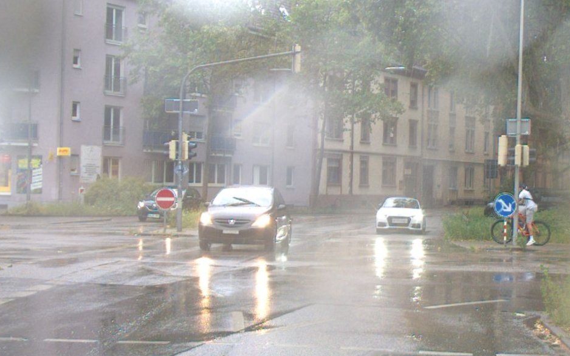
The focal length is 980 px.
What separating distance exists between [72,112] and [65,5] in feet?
18.2

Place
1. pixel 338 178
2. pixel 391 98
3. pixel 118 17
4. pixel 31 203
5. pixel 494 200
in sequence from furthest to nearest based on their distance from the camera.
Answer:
1. pixel 338 178
2. pixel 391 98
3. pixel 118 17
4. pixel 31 203
5. pixel 494 200

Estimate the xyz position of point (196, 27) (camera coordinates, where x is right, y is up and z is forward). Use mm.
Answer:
(-4791, 7884, 54614)

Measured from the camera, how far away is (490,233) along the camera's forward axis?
1252 inches

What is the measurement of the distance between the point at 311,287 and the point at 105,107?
44.5 m

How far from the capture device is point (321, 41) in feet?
209

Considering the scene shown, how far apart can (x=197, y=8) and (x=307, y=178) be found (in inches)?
900

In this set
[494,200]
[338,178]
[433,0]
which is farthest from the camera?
[338,178]

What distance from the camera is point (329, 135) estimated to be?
224 feet

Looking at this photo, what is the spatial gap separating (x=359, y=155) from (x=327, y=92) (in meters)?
14.4

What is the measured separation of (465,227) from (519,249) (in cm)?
542

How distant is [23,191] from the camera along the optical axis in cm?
5454

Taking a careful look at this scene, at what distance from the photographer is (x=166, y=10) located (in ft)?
185

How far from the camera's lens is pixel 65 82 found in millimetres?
54594

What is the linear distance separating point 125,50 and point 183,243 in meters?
24.6

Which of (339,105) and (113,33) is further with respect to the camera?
(339,105)

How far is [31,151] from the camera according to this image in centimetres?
4641

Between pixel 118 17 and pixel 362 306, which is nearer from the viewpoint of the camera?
pixel 362 306

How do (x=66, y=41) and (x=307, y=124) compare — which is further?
(x=307, y=124)

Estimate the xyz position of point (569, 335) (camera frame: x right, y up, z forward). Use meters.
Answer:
(2.92, -1.54, 9.84)

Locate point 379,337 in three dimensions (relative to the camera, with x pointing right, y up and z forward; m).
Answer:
(0.96, -1.54, 9.89)

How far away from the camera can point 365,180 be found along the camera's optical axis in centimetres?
7938

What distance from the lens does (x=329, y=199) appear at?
244 ft
